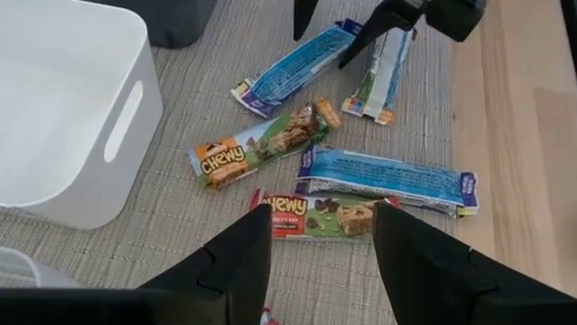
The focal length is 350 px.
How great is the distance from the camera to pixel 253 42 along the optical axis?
32.2 centimetres

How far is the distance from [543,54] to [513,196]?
0.170 metres

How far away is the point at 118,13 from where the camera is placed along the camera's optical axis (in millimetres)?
219

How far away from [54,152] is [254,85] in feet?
0.529

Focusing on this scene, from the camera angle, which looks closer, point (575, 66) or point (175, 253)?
point (175, 253)

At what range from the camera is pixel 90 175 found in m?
0.188

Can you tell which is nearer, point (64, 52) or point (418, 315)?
point (418, 315)

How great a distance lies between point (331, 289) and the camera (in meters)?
0.236

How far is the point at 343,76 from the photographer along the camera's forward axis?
0.312 metres

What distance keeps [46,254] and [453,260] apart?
9.99 inches

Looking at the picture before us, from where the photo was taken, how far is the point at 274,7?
0.345 metres

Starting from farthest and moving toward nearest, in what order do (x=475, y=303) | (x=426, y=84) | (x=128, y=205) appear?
(x=426, y=84) > (x=128, y=205) > (x=475, y=303)

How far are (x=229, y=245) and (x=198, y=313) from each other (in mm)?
29

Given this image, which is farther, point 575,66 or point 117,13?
point 575,66

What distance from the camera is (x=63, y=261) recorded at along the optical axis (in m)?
0.227

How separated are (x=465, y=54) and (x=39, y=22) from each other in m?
0.361

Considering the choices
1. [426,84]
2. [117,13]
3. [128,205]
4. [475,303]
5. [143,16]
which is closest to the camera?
[475,303]

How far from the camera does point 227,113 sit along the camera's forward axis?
0.937 ft

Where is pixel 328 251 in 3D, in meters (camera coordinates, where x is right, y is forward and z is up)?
(0.028, 0.247, -0.062)

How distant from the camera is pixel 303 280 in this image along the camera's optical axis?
0.776ft

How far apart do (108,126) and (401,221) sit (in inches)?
6.68

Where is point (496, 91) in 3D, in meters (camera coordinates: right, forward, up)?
(0.190, 0.324, 0.065)

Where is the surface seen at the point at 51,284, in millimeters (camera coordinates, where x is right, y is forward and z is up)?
(-113, 165, -58)
